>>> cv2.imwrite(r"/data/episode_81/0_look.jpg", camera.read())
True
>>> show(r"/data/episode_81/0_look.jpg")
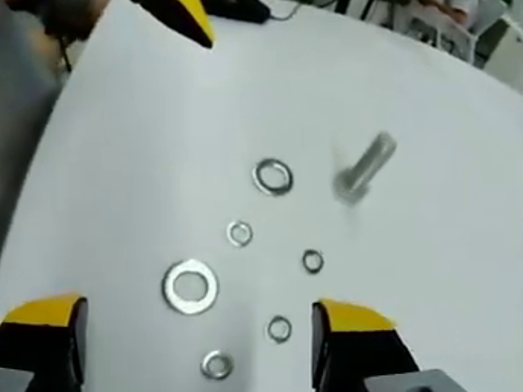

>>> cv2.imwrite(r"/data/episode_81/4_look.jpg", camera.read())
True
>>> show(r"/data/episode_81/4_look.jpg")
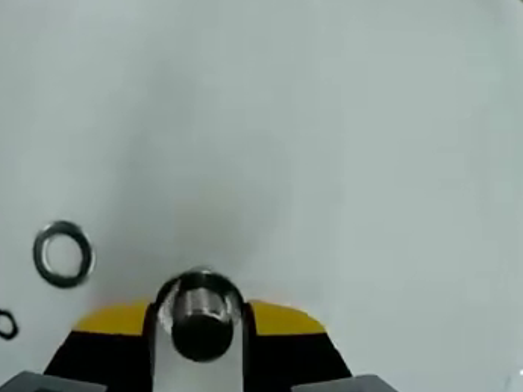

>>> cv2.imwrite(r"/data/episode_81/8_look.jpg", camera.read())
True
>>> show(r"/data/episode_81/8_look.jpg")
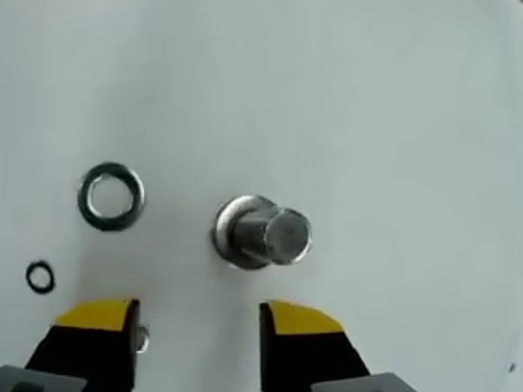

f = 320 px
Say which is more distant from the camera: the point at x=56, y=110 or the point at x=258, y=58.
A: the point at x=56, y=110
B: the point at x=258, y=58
B
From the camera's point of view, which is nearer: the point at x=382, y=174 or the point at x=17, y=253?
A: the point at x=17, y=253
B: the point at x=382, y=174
A
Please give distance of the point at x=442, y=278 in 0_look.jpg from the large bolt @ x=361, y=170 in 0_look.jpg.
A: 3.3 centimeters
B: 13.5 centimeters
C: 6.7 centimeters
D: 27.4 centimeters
B
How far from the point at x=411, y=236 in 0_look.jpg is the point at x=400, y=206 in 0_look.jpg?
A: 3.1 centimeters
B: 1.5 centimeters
A
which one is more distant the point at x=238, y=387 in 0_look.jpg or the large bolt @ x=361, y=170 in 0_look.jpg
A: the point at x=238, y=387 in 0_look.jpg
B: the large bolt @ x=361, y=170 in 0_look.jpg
B
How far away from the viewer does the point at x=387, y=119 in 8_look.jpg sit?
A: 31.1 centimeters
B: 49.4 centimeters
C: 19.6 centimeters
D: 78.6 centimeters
C
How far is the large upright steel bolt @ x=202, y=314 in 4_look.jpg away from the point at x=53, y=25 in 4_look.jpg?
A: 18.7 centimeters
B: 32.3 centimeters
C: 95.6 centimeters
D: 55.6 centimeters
A
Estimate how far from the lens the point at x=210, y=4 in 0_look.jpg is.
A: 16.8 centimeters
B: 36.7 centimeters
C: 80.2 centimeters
B
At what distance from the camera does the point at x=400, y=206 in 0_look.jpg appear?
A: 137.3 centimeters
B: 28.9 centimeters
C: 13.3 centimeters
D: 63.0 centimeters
B
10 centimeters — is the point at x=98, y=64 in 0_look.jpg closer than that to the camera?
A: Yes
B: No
B
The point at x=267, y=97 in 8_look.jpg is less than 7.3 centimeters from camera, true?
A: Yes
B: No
B
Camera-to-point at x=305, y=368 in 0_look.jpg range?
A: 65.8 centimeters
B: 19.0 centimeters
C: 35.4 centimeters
B
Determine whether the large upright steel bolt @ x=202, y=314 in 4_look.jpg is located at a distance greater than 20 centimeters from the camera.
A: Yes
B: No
B
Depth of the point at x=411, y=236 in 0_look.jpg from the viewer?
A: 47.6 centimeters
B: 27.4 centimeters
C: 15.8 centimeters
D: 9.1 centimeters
B
